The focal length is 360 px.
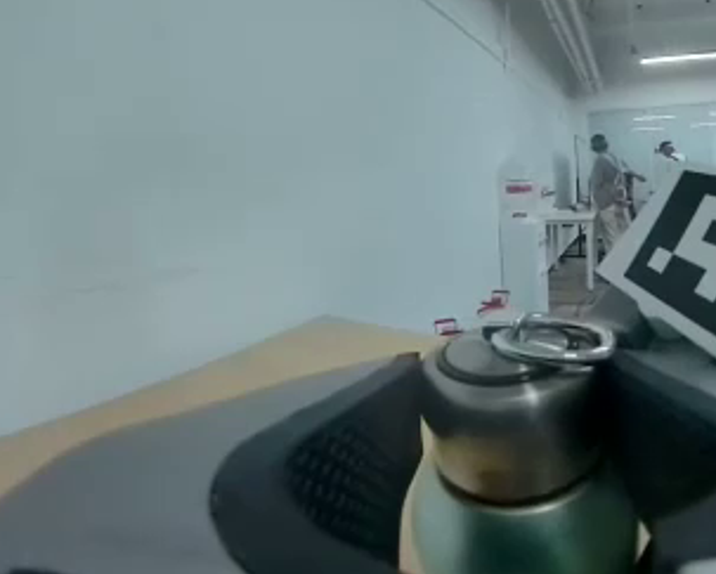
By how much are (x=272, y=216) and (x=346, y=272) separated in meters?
0.373

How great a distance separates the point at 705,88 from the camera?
9.925 ft

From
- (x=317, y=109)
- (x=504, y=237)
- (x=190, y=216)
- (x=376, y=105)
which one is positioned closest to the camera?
(x=190, y=216)

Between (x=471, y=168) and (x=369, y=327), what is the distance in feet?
4.819

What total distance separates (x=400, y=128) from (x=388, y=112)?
0.110 m

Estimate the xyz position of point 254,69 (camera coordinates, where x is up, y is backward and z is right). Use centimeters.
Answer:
(60.4, -98.2, -35.1)

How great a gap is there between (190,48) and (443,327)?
57.29 inches

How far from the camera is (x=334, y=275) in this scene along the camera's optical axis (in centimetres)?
135.6

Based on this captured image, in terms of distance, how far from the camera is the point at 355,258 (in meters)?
1.428

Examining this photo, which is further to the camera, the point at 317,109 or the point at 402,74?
the point at 402,74

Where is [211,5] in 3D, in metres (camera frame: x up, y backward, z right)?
(0.708, -0.833, -0.474)

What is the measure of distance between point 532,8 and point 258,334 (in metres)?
4.277

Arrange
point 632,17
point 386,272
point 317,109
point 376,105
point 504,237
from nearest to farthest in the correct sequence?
point 317,109 → point 376,105 → point 386,272 → point 504,237 → point 632,17

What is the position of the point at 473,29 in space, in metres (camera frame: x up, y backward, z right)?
(1.753, -1.942, 0.678)

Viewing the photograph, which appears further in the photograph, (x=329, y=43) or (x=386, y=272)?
(x=386, y=272)

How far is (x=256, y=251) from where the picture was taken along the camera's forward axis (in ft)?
3.632

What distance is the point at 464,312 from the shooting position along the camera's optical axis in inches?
85.58

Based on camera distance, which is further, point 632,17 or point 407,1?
point 632,17

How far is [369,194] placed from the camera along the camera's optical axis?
1444 mm

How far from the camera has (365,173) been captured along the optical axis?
55.54 inches

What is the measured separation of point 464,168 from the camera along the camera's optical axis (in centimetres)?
204.3

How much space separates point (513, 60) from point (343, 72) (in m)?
2.291

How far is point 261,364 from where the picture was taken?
3.171 feet
